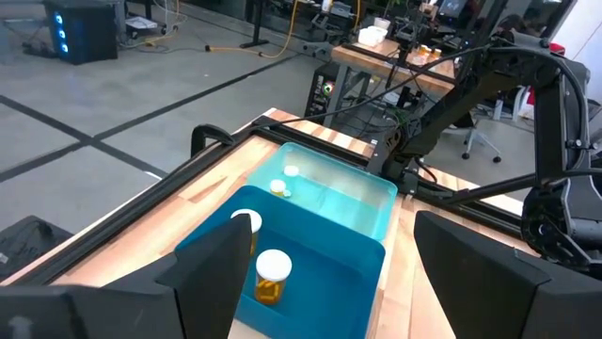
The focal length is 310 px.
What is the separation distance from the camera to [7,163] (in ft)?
5.828

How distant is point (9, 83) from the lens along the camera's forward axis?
2.502m

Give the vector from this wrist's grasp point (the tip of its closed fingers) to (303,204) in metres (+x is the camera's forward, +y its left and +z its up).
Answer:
(0.511, 0.012, -0.046)

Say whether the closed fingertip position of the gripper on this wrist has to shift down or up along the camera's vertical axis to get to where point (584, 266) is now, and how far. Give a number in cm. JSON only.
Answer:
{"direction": "down", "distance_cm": 7.4}

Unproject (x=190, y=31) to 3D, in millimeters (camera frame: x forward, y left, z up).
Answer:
(4875, 1831, 2272)

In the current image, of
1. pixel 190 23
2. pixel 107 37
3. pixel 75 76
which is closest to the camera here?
pixel 75 76

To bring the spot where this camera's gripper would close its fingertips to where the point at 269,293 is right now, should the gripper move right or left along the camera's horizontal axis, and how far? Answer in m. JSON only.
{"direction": "left", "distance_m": 0.057}

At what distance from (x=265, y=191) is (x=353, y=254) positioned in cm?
17.9

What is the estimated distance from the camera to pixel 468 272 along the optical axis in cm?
7.6

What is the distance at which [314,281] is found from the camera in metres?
0.475

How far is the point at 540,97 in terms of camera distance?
383mm

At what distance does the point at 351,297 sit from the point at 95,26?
12.533ft

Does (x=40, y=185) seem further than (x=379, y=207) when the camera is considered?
Yes

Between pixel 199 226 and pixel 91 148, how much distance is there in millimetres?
2089

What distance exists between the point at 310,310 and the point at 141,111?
8.763 ft

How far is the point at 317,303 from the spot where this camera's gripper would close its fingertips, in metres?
0.377

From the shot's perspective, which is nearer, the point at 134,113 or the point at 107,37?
the point at 134,113

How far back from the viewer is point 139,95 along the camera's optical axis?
9.209 ft

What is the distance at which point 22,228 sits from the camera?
80.6 centimetres

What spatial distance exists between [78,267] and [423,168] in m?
0.739

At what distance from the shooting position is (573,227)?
0.319 metres

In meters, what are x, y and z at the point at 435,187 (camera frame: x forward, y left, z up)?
(0.754, -0.325, -0.038)

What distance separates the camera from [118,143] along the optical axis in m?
2.149

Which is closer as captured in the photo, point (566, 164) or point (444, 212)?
point (566, 164)

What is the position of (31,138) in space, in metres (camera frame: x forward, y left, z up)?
(2.001, 1.811, 0.224)

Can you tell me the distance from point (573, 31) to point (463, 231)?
580.5cm

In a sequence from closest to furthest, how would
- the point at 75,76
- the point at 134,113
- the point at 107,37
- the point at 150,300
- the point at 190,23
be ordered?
the point at 150,300 → the point at 134,113 → the point at 75,76 → the point at 107,37 → the point at 190,23
